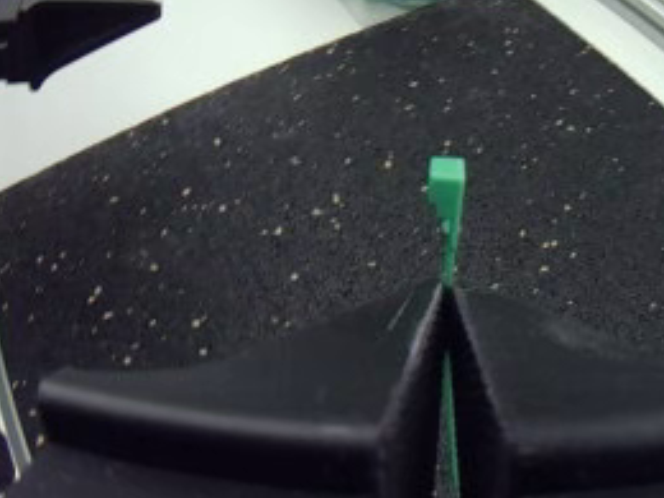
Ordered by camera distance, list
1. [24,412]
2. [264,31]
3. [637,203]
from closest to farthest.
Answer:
[24,412]
[637,203]
[264,31]

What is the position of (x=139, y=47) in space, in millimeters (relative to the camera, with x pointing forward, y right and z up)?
(566, -212, 201)

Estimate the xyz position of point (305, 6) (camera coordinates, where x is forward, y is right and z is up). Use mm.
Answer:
(577, -35, 253)

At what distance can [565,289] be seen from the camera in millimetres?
378

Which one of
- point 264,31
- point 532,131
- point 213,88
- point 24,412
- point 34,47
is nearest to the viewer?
point 34,47

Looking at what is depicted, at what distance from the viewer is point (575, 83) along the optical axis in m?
0.474

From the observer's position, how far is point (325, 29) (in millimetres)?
553

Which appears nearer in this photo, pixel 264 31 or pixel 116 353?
pixel 116 353

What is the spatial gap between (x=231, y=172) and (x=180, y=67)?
0.158m

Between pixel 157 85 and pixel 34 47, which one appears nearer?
pixel 34 47

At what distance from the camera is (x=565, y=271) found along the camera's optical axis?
38.4 cm

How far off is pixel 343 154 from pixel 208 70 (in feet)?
0.596

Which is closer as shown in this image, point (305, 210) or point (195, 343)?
point (195, 343)

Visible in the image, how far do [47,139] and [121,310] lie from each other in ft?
0.711

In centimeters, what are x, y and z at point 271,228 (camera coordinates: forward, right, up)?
(42.7, -4.4, 1.4)

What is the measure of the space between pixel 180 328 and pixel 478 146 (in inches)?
10.54

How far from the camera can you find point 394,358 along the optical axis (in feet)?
0.210

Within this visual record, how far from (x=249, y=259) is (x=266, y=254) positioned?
0.044ft

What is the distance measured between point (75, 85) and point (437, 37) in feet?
1.226

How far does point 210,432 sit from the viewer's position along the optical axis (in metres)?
0.042

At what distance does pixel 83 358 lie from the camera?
15.22 inches

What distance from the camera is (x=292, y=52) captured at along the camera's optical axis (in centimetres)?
54.0

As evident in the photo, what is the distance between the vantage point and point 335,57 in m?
0.513
